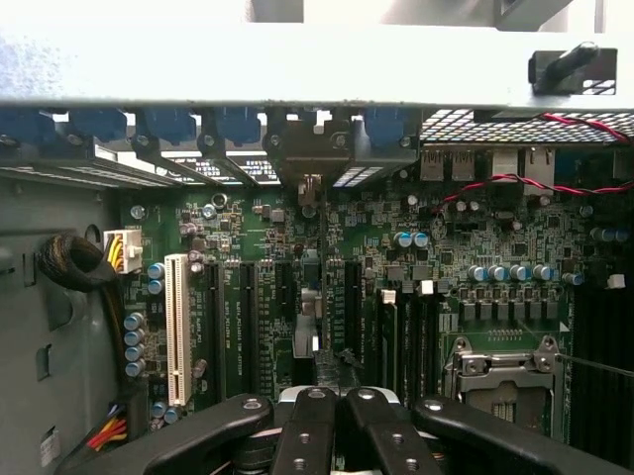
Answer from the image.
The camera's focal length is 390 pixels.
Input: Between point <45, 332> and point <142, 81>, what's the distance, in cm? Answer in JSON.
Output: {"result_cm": 14.5}
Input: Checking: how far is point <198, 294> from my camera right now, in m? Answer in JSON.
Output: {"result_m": 0.230}
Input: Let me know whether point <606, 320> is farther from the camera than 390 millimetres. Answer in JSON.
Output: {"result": false}
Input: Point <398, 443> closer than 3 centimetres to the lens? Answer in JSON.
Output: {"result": false}
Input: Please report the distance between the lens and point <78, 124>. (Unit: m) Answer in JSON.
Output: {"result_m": 0.109}
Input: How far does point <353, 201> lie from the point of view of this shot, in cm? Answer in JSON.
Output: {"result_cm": 23.2}
